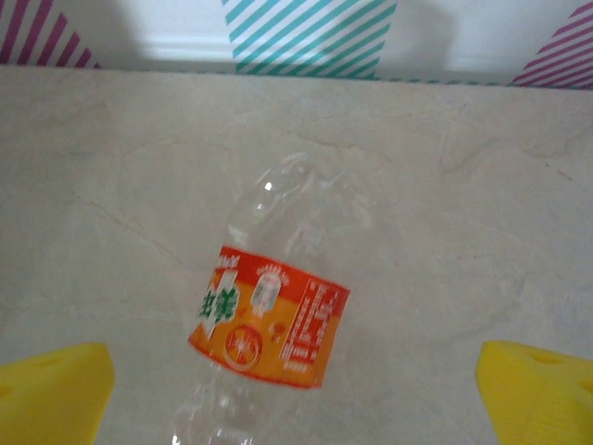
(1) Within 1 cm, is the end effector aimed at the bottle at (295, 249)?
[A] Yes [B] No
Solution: [B]
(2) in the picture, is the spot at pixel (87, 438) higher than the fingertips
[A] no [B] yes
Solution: [A]
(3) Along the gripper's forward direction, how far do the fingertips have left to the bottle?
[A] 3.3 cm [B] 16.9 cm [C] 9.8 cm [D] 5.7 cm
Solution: [C]
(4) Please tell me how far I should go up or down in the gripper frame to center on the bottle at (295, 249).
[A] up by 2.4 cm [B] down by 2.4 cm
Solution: [B]
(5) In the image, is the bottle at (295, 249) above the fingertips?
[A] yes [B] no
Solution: [A]
